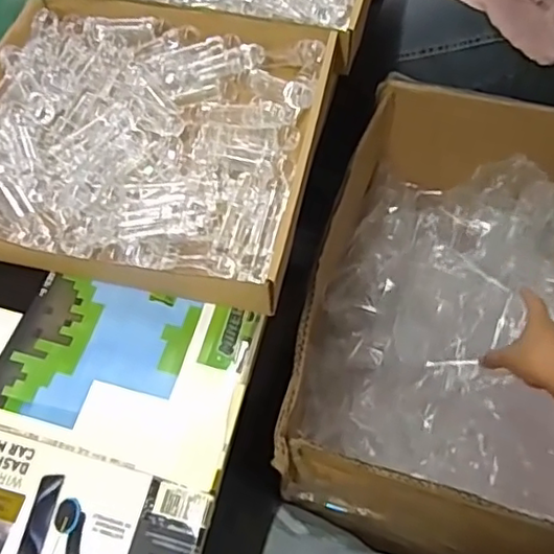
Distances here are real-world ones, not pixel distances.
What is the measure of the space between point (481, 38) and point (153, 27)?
1.436 feet

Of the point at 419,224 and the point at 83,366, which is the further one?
the point at 419,224

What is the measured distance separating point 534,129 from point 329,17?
583mm

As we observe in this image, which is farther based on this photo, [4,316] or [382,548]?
[382,548]

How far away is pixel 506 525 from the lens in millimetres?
527

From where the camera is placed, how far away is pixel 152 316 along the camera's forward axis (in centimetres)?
48.3

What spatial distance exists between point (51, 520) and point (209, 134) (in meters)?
0.31

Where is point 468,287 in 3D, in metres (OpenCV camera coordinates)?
(0.226, 0.010, 0.759)

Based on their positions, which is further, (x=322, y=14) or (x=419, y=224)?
(x=419, y=224)

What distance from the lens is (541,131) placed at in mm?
1011

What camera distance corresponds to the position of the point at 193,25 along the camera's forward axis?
56.6 cm

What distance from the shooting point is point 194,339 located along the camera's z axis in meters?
0.47

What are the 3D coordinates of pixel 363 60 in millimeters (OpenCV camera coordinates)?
(113, -285, 802)

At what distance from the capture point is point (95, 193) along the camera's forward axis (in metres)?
0.47

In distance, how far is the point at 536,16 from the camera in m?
0.78

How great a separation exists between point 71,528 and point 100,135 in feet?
0.94

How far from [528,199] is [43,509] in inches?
22.37

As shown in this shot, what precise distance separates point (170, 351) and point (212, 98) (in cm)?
23.8

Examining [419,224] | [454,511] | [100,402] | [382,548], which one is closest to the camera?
[100,402]

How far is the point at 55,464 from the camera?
0.43 meters

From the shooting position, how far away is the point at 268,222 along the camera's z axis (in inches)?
18.73

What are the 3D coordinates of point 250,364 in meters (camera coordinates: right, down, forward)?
(-0.020, 0.061, 0.467)

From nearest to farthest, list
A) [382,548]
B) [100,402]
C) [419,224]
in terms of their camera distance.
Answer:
[100,402] < [382,548] < [419,224]
